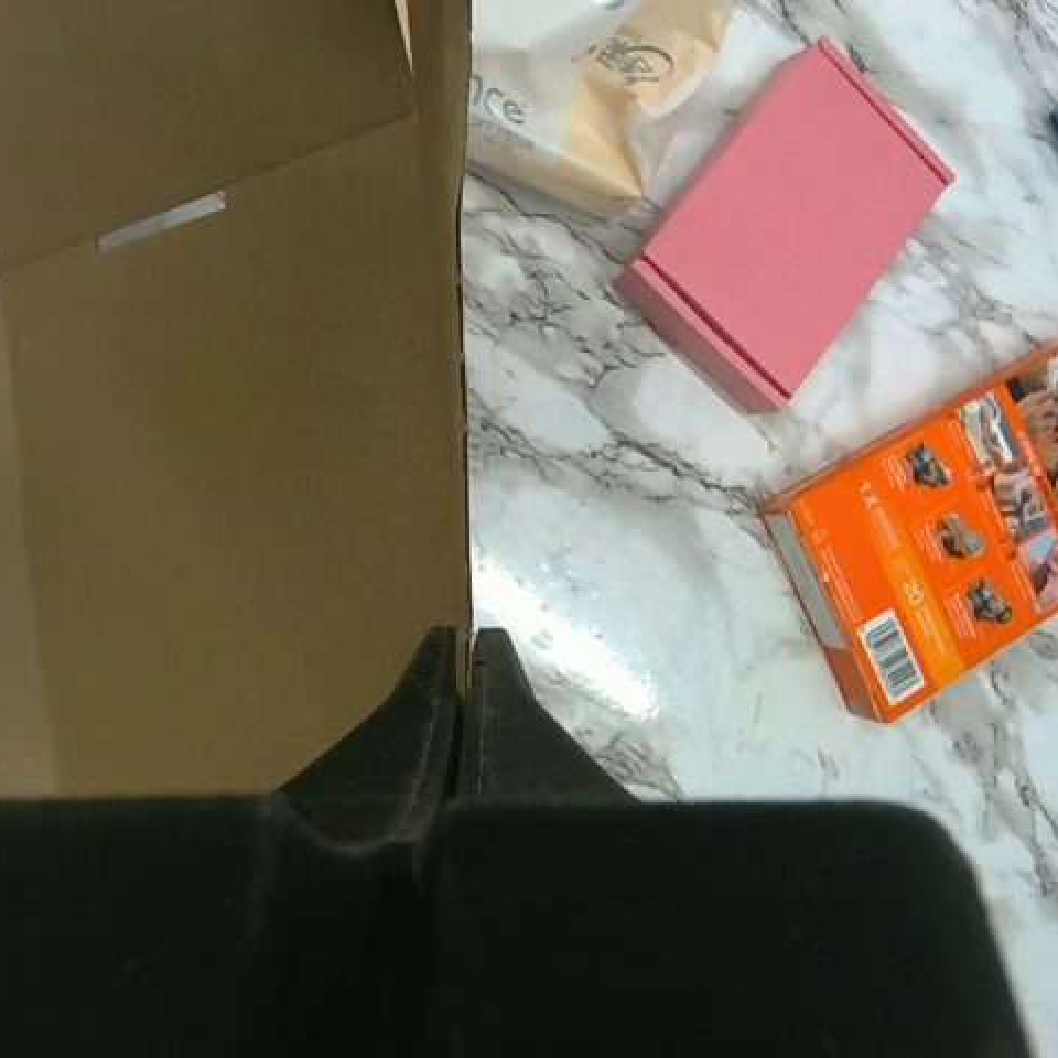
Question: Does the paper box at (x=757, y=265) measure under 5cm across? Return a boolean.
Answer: False

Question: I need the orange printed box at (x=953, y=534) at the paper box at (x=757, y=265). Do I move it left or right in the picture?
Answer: Left

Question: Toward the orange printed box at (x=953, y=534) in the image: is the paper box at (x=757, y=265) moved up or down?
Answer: Down

